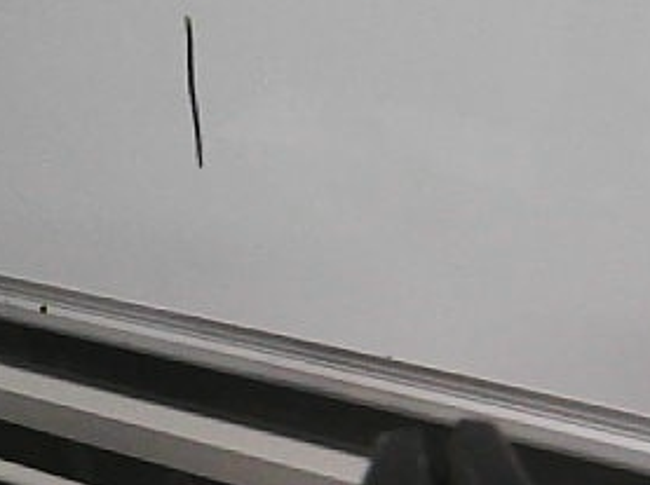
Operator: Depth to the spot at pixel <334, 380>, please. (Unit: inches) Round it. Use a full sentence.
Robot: Looking through the camera, the spot at pixel <334, 380> is about 16 inches away.
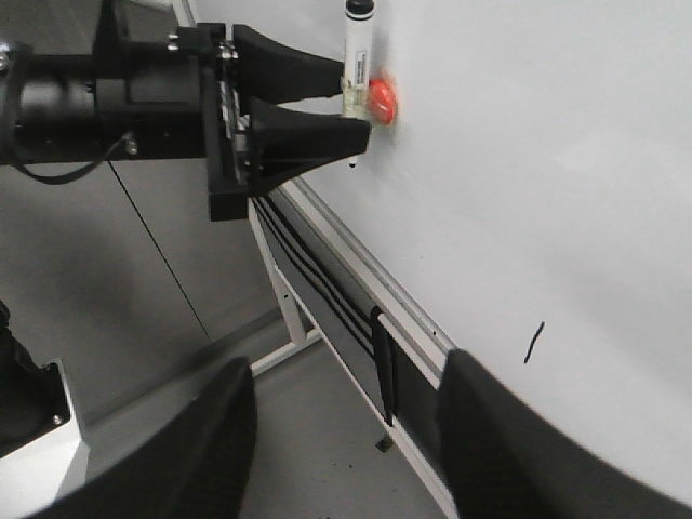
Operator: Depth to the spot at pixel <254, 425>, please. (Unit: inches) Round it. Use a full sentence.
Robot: Looking through the camera, the spot at pixel <254, 425> is about 4 inches away.
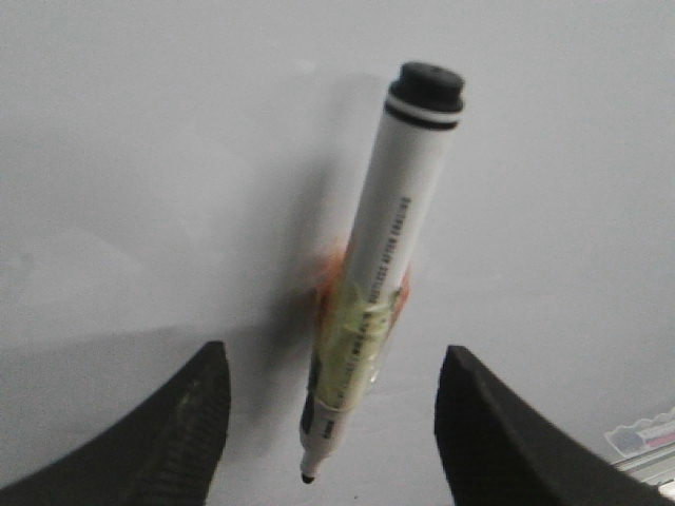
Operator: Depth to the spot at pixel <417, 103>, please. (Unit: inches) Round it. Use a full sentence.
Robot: Looking through the camera, the spot at pixel <417, 103> is about 4 inches away.
